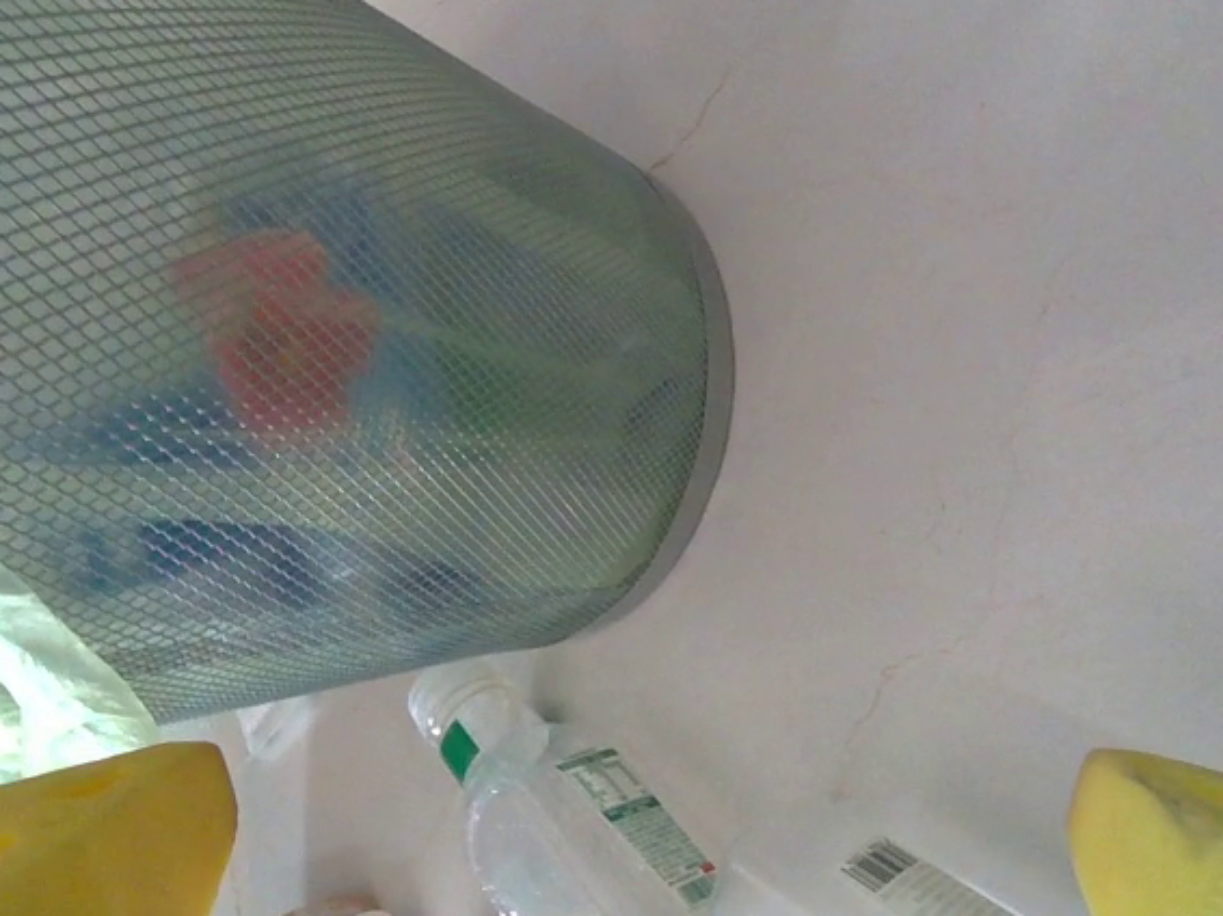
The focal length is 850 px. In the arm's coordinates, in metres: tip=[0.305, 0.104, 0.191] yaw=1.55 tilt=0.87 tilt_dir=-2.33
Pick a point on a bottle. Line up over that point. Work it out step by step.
Bottle: pixel (597, 882)
Where the gripper would land: (1081, 649)
Gap right in the picture ≈ -0.131 m
Gap up in the picture ≈ -0.081 m
Picture right, in the arm's axes = (cos(yaw), sin(yaw)) = (cos(1.55), sin(1.55)) = (0.021, 1.000)
Picture up, in the arm's axes = (-sin(yaw), cos(yaw)) = (-1.000, 0.021)
Move = gap right · picture right + gap up · picture up = -0.131 · (0.021, 1.000) + (-0.081) · (-1.000, 0.021) = (0.078, -0.133) m
New position = tip + move = (0.305, 0.104) + (0.078, -0.133) = (0.383, -0.029) m
Length of the move = √(0.078² + (-0.133)²) = 0.154 m
Already lined up (within 0.02 m)? 0.154 ≥ 0.02, so no
